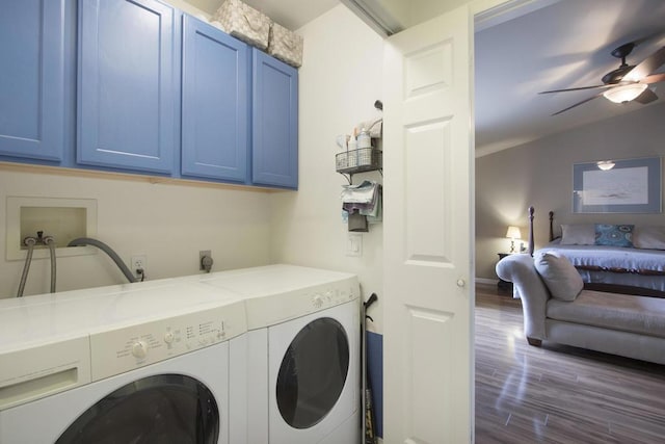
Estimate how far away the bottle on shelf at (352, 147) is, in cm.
158.6
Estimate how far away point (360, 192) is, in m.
1.563
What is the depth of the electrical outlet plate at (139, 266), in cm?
155.8
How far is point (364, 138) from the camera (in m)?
1.548
